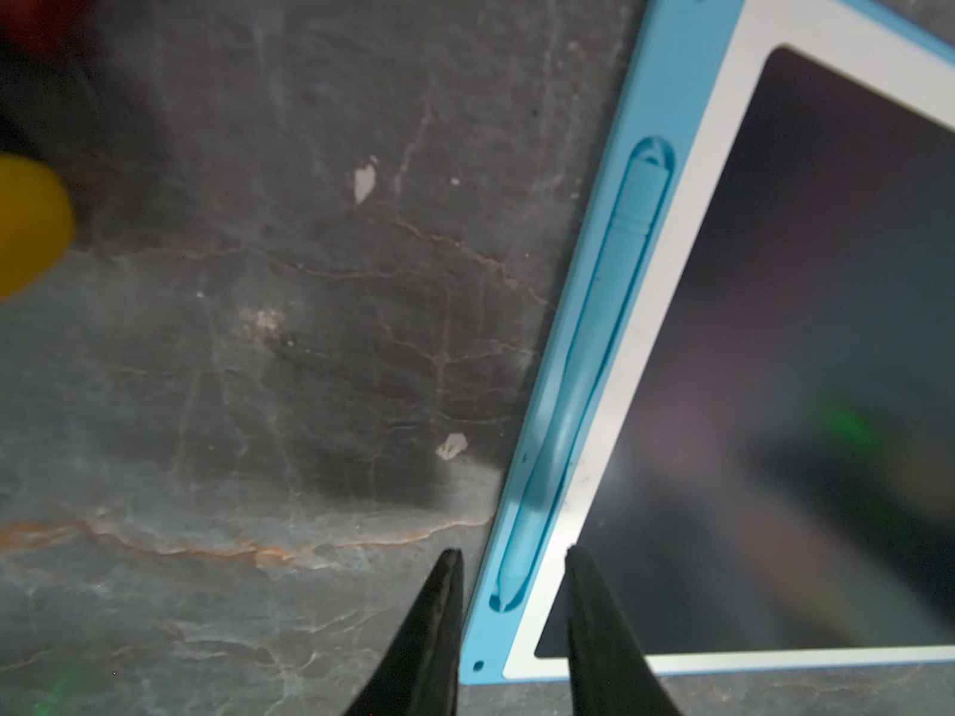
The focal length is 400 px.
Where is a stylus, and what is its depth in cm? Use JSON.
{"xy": [651, 160], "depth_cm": 8.1}
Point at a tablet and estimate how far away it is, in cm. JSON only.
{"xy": [798, 443], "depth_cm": 11.7}
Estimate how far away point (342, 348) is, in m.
0.086
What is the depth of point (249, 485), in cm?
9.4
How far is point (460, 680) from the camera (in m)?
0.131
